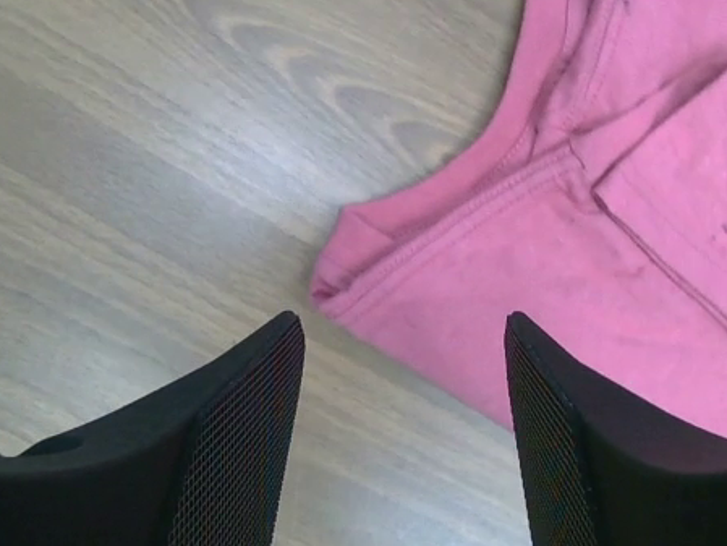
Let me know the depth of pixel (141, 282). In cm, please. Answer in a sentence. Relative to the camera, pixel (141, 282) sits at a depth of 25 cm.
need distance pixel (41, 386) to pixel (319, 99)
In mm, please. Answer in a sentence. The actual distance between pixel (41, 386) and pixel (319, 99) is close to 148 mm.
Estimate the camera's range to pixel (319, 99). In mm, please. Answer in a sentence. The depth of pixel (319, 99) is 248 mm.
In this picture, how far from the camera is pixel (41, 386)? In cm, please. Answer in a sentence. In camera coordinates, pixel (41, 386) has a depth of 24 cm.
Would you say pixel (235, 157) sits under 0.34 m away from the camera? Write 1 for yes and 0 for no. 1
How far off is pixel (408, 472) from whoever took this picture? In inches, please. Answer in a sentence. The depth of pixel (408, 472) is 10 in.
